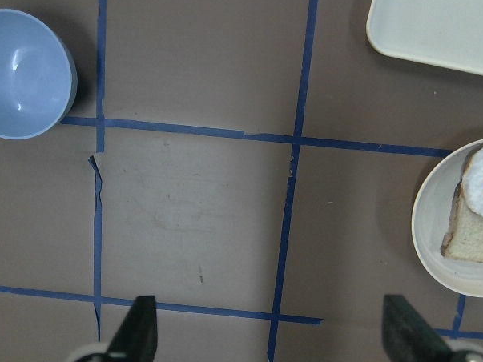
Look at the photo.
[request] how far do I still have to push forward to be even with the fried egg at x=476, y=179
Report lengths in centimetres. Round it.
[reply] 27 centimetres
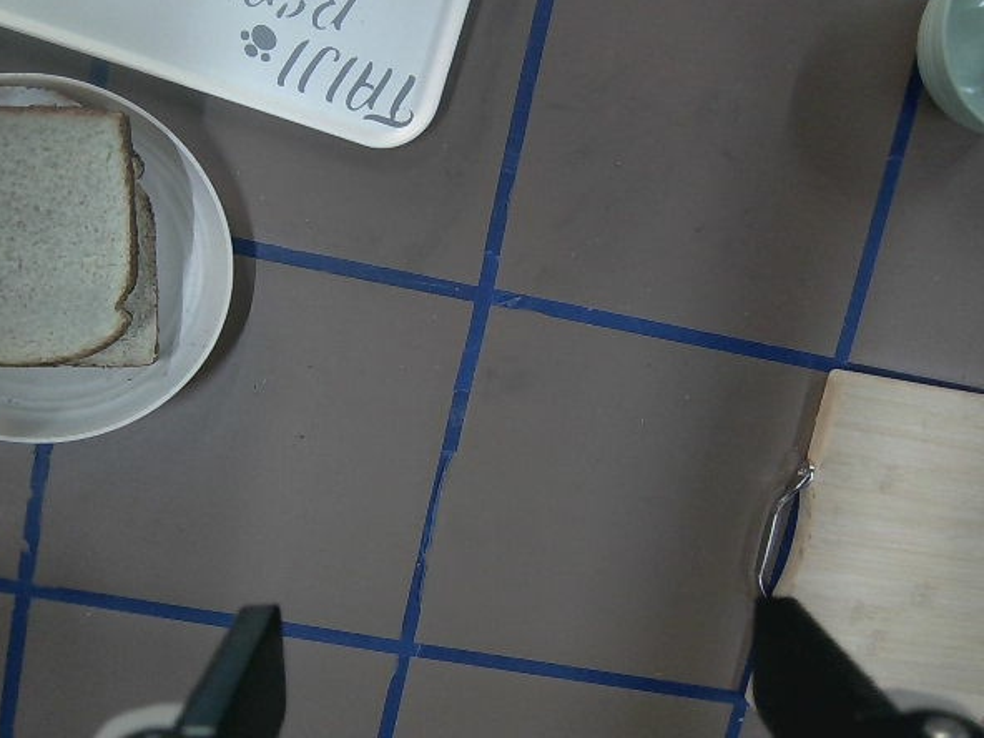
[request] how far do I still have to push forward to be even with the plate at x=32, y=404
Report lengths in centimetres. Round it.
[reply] 29 centimetres
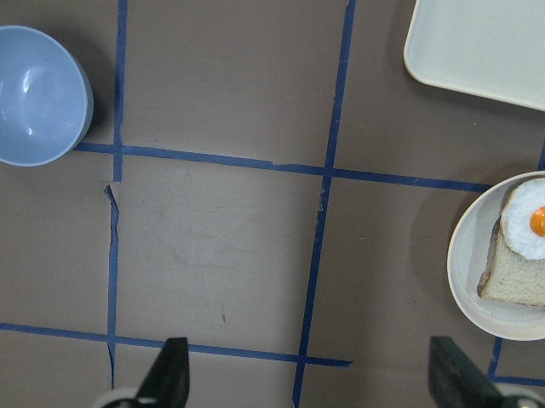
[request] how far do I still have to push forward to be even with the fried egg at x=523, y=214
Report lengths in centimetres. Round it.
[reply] 27 centimetres
